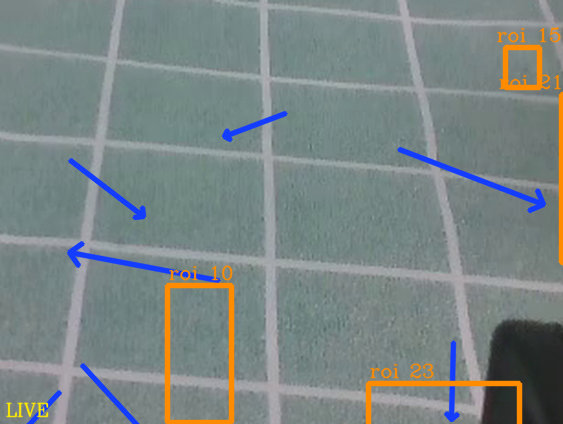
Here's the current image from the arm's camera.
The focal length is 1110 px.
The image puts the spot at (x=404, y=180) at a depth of 31.9 centimeters.
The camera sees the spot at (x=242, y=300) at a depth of 27.9 centimeters.
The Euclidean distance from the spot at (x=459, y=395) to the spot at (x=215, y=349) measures 5.7 centimeters.
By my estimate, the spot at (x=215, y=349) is 26.7 centimeters from the camera.
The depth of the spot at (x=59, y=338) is 26.2 centimeters.
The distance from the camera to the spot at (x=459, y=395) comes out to 26.9 centimeters.
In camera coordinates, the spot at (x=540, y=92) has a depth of 35.6 centimeters.
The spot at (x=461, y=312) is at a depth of 28.7 centimeters.
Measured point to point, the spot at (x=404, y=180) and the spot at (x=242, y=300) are 6.7 centimeters apart.
